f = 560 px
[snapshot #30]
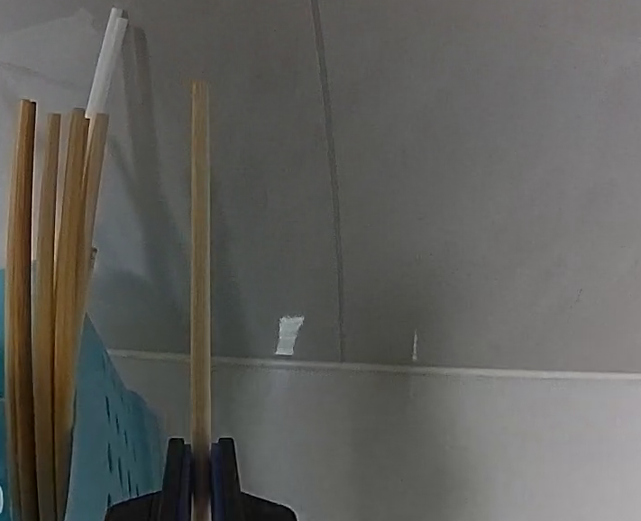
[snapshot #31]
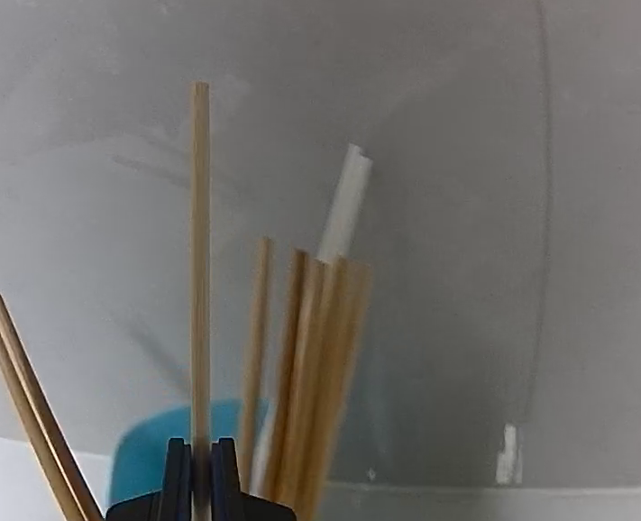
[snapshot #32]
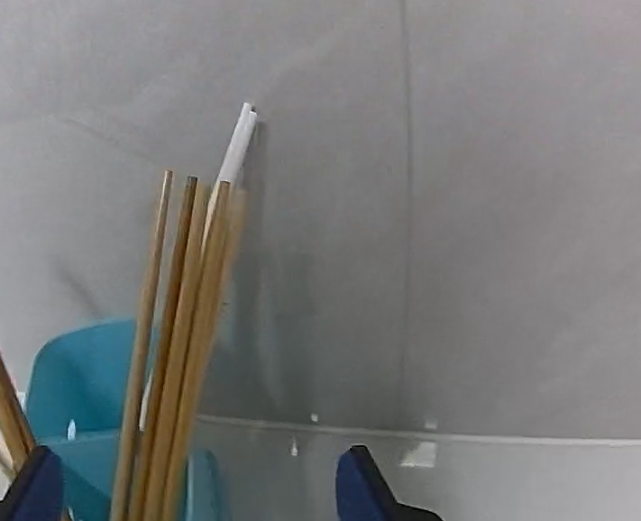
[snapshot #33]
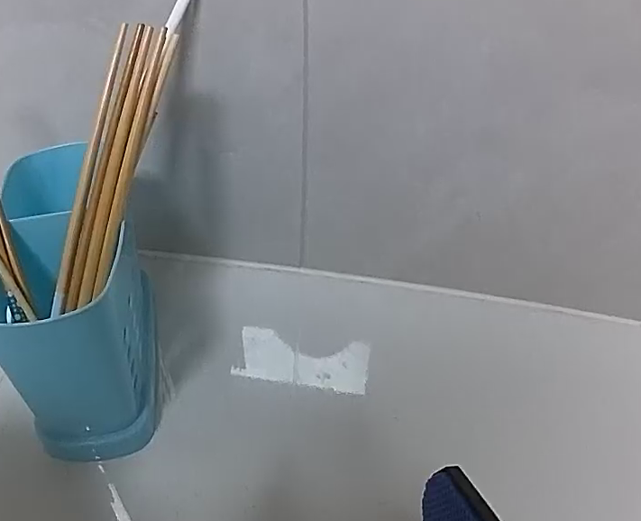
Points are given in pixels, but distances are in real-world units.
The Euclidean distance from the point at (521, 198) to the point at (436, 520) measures 12.3 in.
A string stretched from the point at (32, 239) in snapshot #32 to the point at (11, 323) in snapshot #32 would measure 3.6 in.
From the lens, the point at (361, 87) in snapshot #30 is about 7.9 in away.
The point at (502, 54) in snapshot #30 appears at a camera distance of 7.2 in.
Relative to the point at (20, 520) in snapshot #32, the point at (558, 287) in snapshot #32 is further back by 7.9 in.
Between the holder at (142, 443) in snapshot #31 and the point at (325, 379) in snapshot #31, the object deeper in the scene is the holder at (142, 443) in snapshot #31.
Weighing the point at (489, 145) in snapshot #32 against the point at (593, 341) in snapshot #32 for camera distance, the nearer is the point at (489, 145) in snapshot #32.
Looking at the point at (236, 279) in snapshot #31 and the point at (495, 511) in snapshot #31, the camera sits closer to the point at (236, 279) in snapshot #31.
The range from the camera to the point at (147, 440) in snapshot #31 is 9.4 in.
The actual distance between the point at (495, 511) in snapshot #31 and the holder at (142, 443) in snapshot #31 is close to 8.5 in.
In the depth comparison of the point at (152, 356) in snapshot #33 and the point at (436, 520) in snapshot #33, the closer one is the point at (436, 520) in snapshot #33.
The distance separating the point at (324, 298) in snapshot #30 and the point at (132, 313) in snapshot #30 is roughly 4.6 in.
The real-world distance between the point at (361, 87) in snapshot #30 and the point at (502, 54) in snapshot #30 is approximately 2.2 in.
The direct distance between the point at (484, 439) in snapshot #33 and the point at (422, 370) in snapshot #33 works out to 2.7 in.
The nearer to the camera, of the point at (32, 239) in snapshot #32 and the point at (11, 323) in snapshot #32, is the point at (32, 239) in snapshot #32.
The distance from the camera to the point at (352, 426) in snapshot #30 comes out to 12.2 in.
